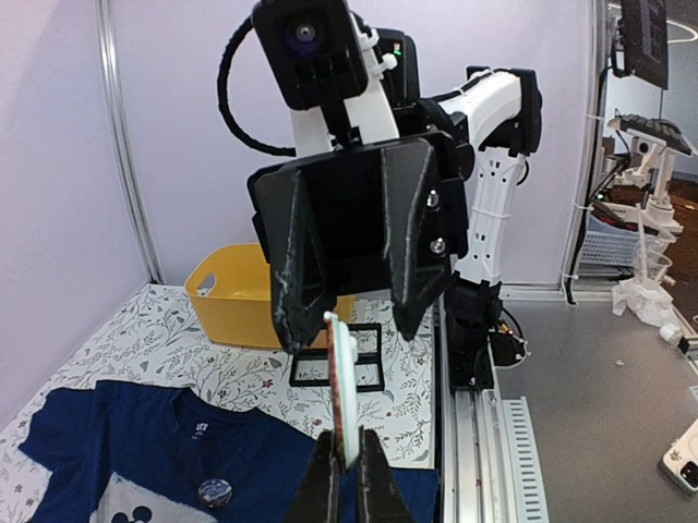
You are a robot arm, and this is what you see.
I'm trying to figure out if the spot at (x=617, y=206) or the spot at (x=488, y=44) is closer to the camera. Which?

the spot at (x=488, y=44)

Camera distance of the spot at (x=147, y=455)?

42.0 centimeters

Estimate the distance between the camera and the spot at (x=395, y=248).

10.9 centimeters

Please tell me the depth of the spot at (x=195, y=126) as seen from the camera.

73.5 centimeters

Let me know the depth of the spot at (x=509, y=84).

37.7 centimeters

